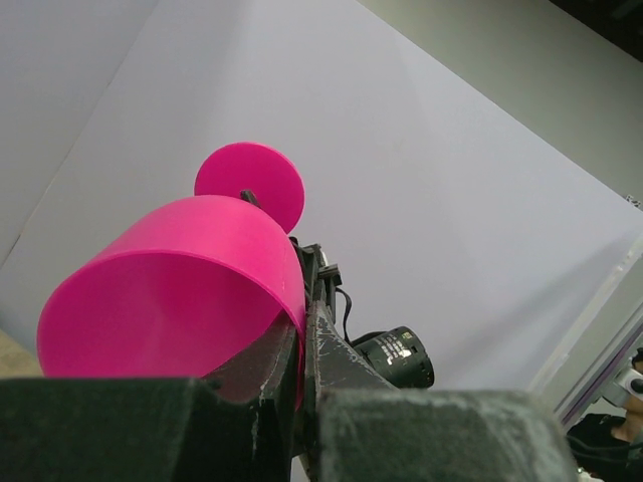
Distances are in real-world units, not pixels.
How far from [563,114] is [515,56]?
378 mm

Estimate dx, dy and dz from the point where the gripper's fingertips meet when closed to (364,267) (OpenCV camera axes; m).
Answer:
(0.081, 0.020, 0.613)

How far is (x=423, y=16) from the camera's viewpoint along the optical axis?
1965mm

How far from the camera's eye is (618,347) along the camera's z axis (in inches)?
25.26

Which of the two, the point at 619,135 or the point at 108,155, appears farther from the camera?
the point at 619,135

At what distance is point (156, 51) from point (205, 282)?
74.5 cm

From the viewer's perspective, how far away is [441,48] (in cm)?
196.1

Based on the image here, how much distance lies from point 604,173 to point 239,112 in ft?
6.437

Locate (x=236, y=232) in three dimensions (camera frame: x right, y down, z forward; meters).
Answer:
(-0.030, -0.004, 0.129)

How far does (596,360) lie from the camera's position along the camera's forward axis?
653 mm

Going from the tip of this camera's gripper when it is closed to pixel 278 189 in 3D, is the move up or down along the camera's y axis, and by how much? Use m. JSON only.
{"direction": "up", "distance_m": 0.063}

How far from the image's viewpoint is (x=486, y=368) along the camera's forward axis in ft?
2.523

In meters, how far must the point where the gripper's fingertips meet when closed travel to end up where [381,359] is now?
0.178

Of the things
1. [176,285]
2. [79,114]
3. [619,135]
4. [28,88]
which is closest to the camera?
[176,285]

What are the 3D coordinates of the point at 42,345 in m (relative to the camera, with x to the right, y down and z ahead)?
(-0.088, 0.031, 0.119)

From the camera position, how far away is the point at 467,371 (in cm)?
76.8

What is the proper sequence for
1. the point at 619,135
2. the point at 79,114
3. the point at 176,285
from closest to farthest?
the point at 176,285, the point at 79,114, the point at 619,135

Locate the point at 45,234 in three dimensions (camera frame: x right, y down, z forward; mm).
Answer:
(-579, -21, 796)

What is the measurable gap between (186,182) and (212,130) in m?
0.113

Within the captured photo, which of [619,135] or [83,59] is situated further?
[619,135]

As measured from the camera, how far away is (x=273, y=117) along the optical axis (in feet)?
2.450

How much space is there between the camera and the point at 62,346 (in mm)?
125

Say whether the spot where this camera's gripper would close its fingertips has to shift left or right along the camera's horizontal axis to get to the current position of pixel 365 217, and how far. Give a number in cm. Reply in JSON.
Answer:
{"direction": "right", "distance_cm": 8.2}

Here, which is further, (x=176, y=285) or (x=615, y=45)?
(x=615, y=45)

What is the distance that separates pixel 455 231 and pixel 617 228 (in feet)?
1.042

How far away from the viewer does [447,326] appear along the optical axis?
0.765 m

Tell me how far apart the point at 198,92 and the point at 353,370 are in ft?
2.556
